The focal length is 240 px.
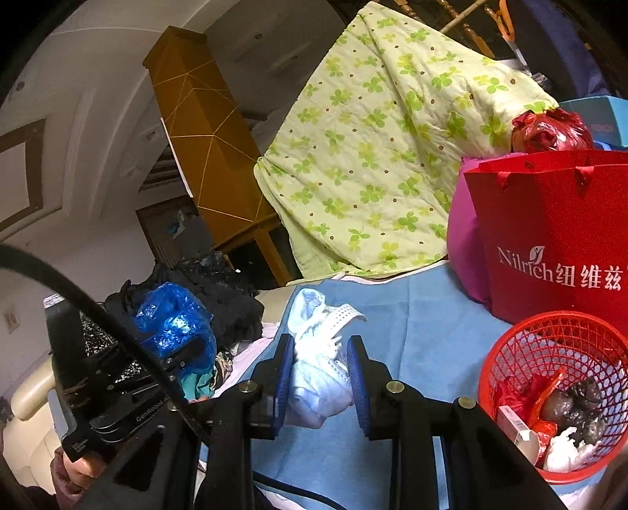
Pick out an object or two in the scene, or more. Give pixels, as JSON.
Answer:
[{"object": "red mesh basket", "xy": [511, 352]}, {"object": "red paper bag", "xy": [557, 235]}]

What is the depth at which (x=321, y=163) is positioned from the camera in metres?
1.160

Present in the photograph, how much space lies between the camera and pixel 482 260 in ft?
1.524

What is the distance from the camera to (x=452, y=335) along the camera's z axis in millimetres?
468

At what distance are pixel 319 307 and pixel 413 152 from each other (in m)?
1.082

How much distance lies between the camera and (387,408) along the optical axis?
0.226 ft

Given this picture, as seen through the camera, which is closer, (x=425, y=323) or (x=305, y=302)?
(x=305, y=302)

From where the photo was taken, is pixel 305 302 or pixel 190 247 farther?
pixel 190 247

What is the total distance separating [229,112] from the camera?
123.2 cm

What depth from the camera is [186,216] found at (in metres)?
4.114

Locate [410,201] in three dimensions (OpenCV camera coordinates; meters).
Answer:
(0.431, -0.349, 1.023)

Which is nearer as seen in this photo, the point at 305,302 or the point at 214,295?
the point at 305,302

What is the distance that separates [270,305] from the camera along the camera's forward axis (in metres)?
1.127

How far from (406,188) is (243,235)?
0.891 metres

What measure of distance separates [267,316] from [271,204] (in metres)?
0.657

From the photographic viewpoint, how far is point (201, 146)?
114.9 cm

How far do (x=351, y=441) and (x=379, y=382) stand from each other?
374 millimetres

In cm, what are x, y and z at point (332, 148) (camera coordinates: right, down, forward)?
(7.5, -65.3, 110.7)
